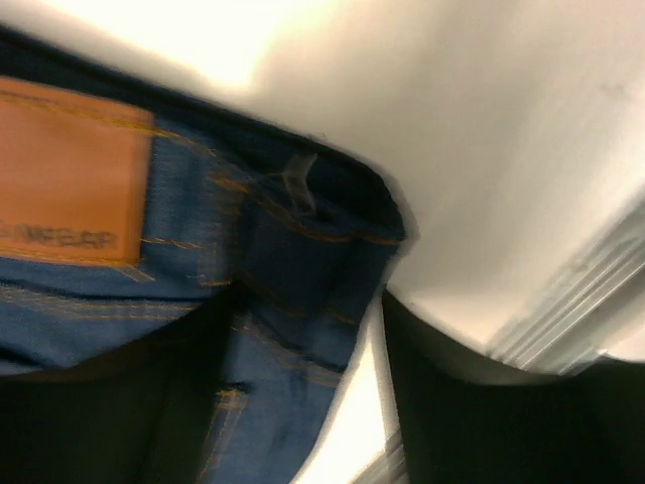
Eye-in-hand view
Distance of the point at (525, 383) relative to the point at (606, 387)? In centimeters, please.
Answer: Estimated: 0.8 centimeters.
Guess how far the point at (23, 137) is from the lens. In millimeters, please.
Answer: Estimated at 98 millimeters.
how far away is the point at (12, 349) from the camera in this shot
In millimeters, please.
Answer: It's 146 millimeters away.
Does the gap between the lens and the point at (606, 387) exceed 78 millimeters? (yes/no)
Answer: No.
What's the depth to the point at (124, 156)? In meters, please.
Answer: 0.103 meters, roughly.
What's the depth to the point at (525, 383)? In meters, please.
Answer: Somewhere near 0.040 meters.
